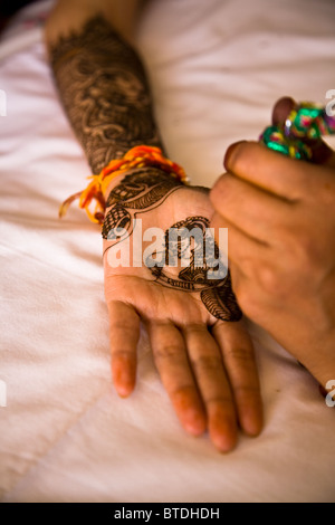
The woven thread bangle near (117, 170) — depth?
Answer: 371 millimeters
